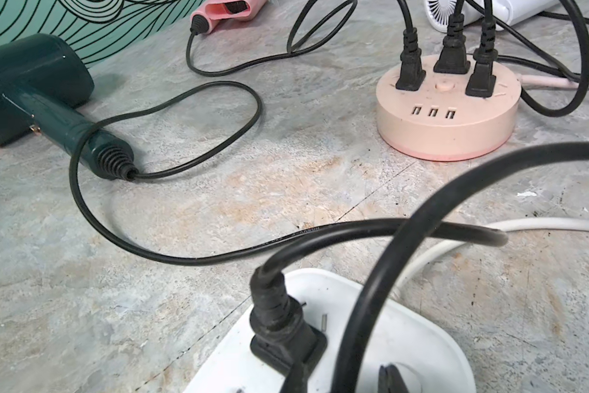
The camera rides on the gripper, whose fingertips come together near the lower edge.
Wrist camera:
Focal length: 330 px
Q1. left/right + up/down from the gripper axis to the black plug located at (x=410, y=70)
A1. 2.1 inches to the right; 2.3 inches up

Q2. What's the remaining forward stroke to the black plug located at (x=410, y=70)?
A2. Roughly 7.9 inches

